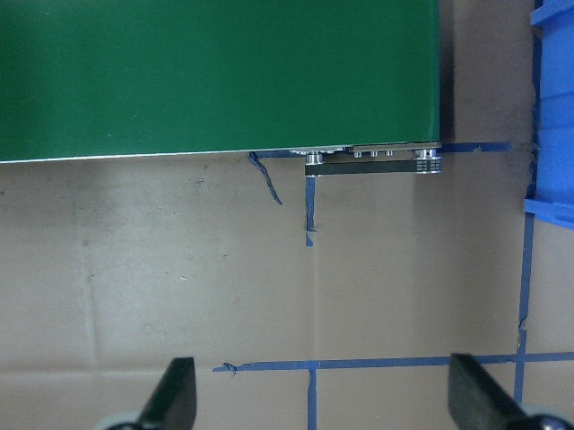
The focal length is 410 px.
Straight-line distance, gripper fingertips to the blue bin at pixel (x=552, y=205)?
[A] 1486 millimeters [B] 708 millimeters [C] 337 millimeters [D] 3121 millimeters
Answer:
[C] 337 millimeters
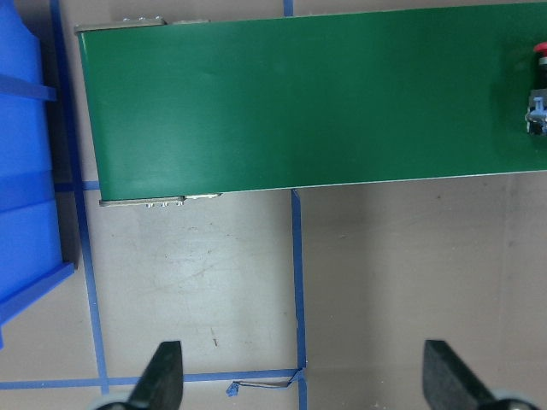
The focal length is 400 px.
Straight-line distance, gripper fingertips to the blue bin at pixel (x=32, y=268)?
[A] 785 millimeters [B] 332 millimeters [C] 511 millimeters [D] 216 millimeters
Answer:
[B] 332 millimeters
